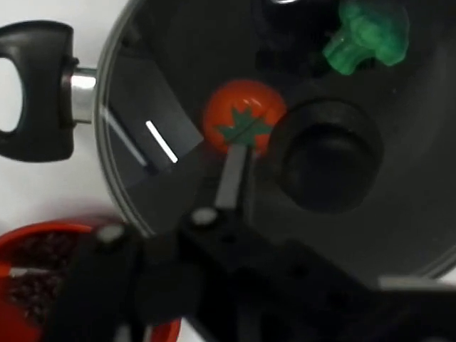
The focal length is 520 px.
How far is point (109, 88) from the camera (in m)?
0.30
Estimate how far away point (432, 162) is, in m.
0.36
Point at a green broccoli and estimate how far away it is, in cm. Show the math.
Location: (370, 34)
Opposite edges: (331, 37), (408, 37)
Span in the image = 408 - 331 = 77 px
Actual span ~ 5.1 cm
Distance from the camera = focal length * actual span / span in the image = 520 * 5.1 / 77 = 34.4 cm
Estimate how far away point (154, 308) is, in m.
0.11
